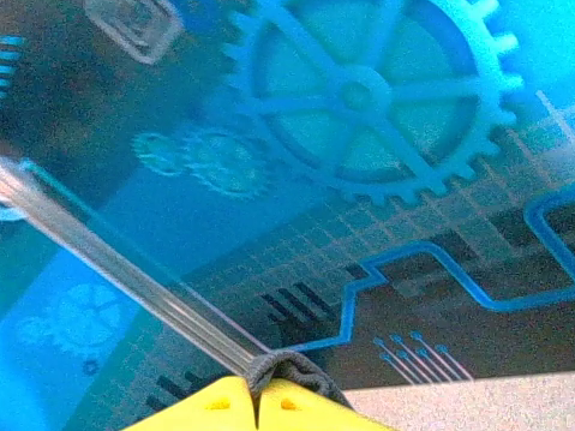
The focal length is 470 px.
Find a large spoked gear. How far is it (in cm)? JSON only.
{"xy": [367, 75], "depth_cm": 44.4}
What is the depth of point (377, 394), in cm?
87.2
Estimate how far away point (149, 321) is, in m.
0.932
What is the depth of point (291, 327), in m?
0.853
